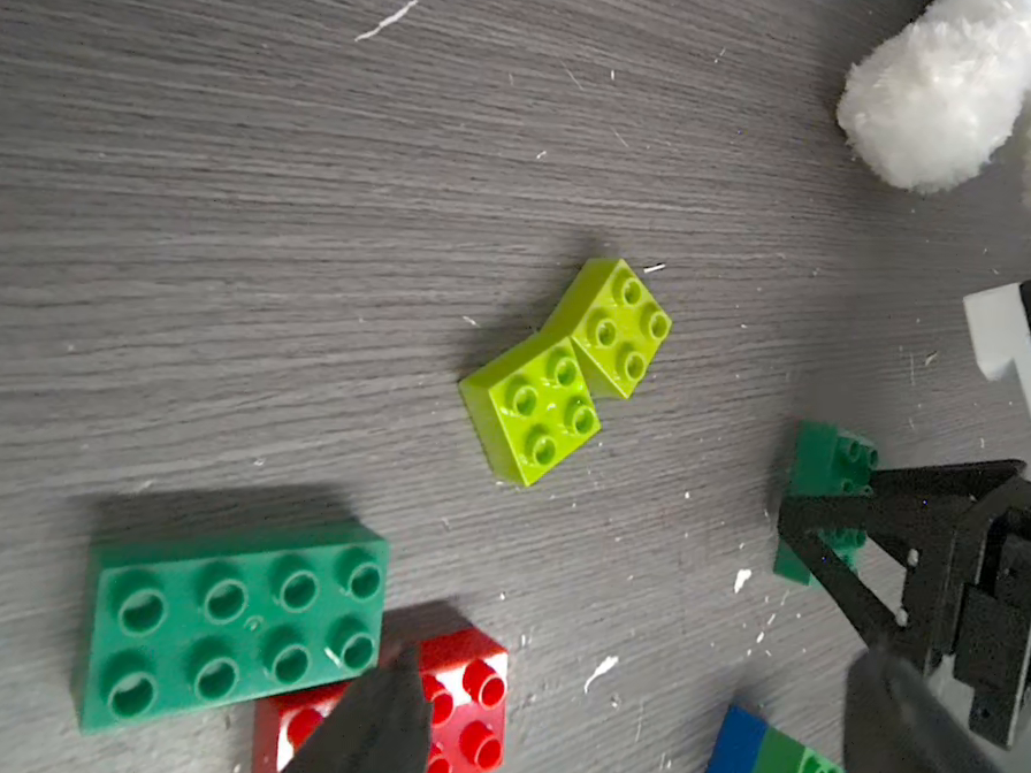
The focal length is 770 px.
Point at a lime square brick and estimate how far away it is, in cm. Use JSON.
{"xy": [527, 398], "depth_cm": 22.8}
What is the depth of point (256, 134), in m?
0.198
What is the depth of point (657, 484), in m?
0.290
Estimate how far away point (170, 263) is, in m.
0.186
